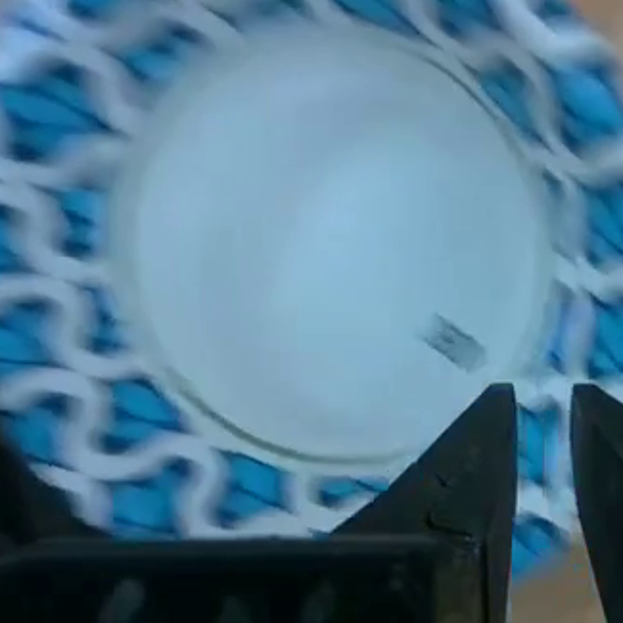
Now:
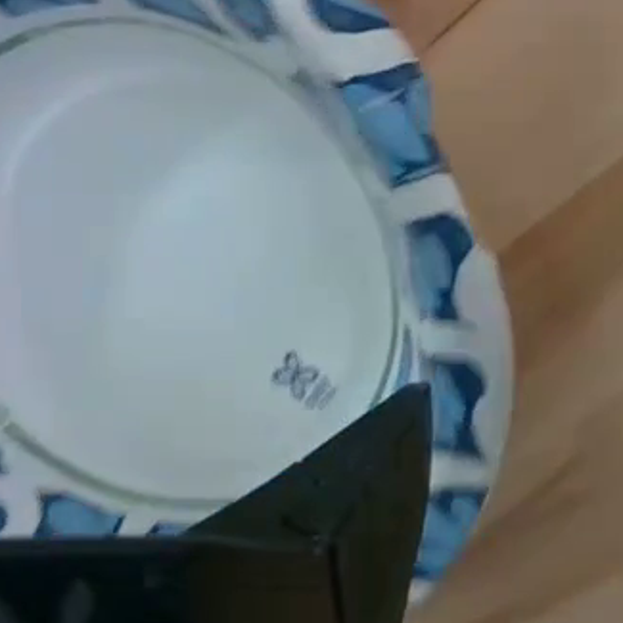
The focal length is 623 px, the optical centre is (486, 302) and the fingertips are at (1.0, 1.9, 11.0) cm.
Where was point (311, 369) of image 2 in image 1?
[459, 330]
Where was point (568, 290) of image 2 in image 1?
out of view
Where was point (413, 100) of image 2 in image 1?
[614, 81]
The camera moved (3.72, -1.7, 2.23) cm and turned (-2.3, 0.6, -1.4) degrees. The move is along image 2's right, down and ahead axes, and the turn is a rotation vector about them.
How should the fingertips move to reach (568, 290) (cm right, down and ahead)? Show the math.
In image 1: out of view, so can't triangulate
Depth by eye ≈ 14.7 cm
Right of the camera = (x - centre x) × depth / focal length = (568 - 486) × 14.7 / 623 = 1.9 cm
Down from the camera = (y - centre y) × depth / focal length = (290 - 302) × 14.7 / 623 = -0.3 cm
From the fingertips = (right, down, depth) - fingertips = (1.9, -0.3, 14.7) - (1.0, 1.9, 11.0) = (0.9, -2.2, 3.7) cm
Between the fingers? no
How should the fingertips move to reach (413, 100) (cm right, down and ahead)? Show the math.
In image 1: (614, 81)
Lens distortion: small
With the camera's turn undone = (614, 81) rotated by (2.3, -0.6, 1.4) degrees = (615, 56)
Disparity in x = 615 - 413 = 202 px
Pixels from centre = 615 - 486 = 129 px
Depth = (focal length × move right - pixels from centre × move ahead) / disparity = (623 × 3.72 - 129 × 2.23) / 202 = (2317.56 - 287.67) / 202 = 2029.89 / 202 = 10.0 cm
Right of the camera = (x - centre x) × depth / focal length = (413 - 486) × 10.0 / 623 = -1.2 cm
Down from the camera = (y - centre y) × depth / focal length = (100 - 302) × 10.0 / 623 = -3.2 cm
From the fingertips = (right, down, depth) - fingertips = (-1.2, -3.2, 10.0) - (1.0, 1.9, 11.0) = (-2.2, -5.1, -1.0) cm
Between the fingers? no
